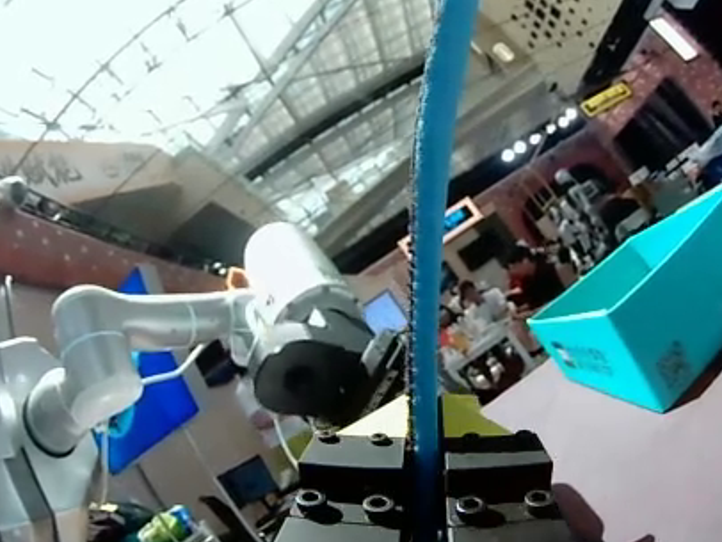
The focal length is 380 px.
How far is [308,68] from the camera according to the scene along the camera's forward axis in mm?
4896

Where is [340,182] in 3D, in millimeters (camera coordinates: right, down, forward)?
(-410, -1659, 6923)

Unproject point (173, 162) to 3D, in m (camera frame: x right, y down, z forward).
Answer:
(-2.692, -1.462, 4.654)

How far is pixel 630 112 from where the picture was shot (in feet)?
14.58

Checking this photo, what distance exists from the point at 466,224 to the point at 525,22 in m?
3.94

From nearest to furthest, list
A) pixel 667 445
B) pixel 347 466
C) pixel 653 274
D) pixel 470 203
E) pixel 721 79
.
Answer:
pixel 347 466 < pixel 667 445 < pixel 653 274 < pixel 721 79 < pixel 470 203

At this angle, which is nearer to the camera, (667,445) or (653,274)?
(667,445)

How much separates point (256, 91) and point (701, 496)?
5639 millimetres

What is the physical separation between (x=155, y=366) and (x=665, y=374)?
1.55m

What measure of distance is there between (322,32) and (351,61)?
2.482 ft

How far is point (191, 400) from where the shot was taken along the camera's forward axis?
4.015 ft

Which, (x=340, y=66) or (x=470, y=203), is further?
(x=470, y=203)

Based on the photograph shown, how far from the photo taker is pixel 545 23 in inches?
185.23

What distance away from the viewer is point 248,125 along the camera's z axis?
5.06 m

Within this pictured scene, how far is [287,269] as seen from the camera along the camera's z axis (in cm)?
37.0

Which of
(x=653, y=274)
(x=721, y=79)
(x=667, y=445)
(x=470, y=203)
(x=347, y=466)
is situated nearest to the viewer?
(x=347, y=466)

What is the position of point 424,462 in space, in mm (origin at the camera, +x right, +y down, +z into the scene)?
(13, 46, 80)

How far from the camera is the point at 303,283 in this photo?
1.115ft

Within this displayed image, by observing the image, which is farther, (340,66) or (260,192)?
(260,192)

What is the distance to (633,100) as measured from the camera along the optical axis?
4357mm

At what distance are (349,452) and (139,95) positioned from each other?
5287mm

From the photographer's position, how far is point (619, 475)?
25.8cm

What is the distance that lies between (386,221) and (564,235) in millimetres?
3801
